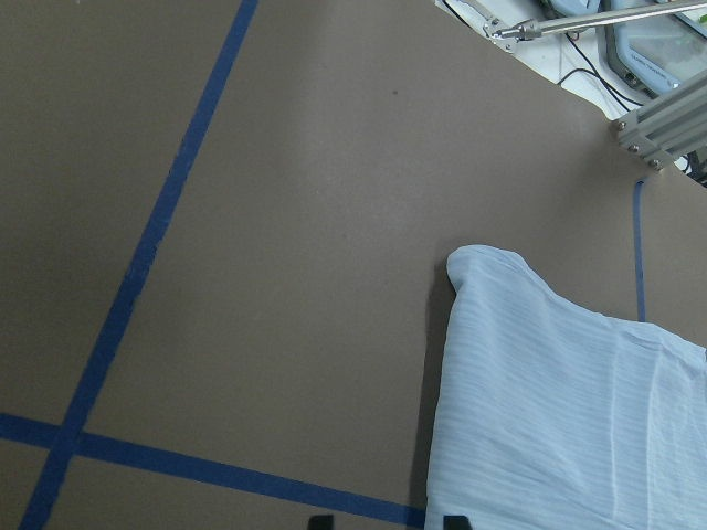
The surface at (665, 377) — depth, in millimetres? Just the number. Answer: 441
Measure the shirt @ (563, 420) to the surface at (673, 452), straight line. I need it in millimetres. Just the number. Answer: 126
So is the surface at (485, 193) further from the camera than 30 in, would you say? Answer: No
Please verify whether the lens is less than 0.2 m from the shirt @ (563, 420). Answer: No
